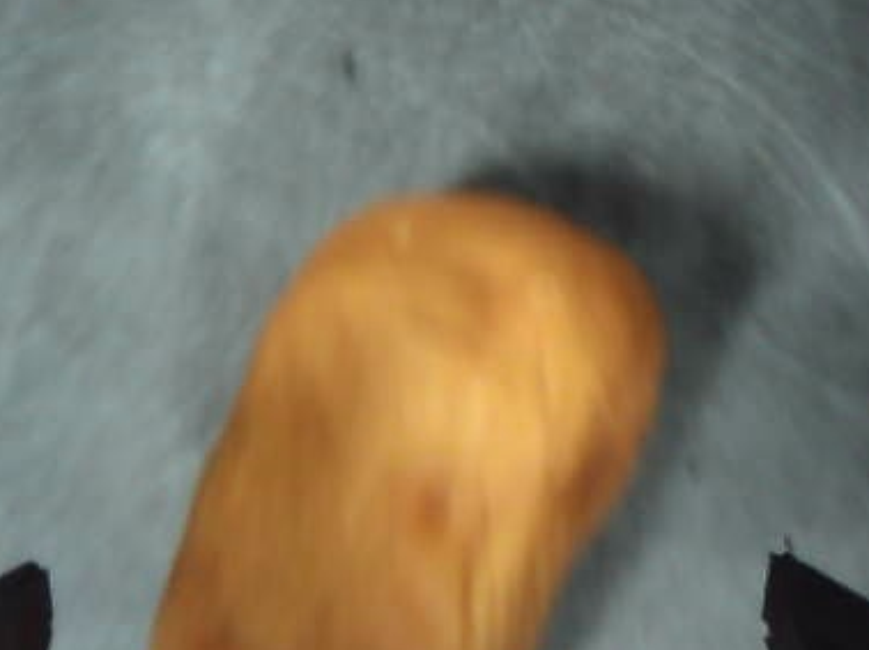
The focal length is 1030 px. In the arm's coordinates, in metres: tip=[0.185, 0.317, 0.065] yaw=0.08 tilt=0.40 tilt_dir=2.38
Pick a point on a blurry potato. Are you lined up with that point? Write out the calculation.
Blurry potato: pixel (412, 520)
Spot straight below the gripper: (415, 594)
Gap right in the image ≈ 0.002 m
Gap up in the image ≈ 0.011 m
Image right, in the arm's axes = (cos(yaw), sin(yaw)) = (cos(0.08), sin(0.08)) = (0.997, 0.080)
Image up, in the arm's axes = (-sin(yaw), cos(yaw)) = (-0.080, 0.997)
Move = gap right × image right + gap up × image up = 0.002 × (0.997, 0.080) + 0.011 × (-0.080, 0.997) = (0.001, 0.011) m
New position = tip + move = (0.185, 0.317) + (0.001, 0.011) = (0.186, 0.328) m
Length of the move = √(0.001² + 0.011²) = 0.011 m
Lined up (within 0.02 m)? 0.011 < 0.02, so yes
